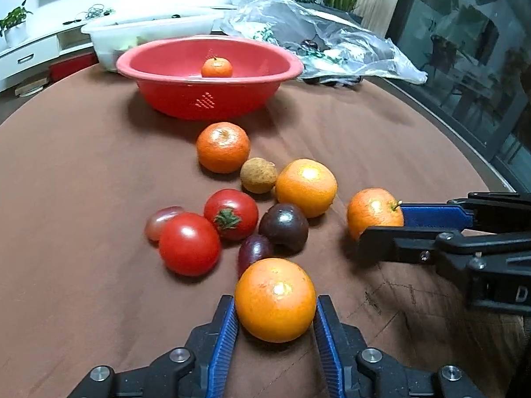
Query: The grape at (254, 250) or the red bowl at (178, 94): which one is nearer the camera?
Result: grape
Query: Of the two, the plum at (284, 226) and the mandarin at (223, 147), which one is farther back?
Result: mandarin
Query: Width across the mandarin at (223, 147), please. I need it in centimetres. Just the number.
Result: 4.3
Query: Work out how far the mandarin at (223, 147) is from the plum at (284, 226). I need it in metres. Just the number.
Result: 0.083
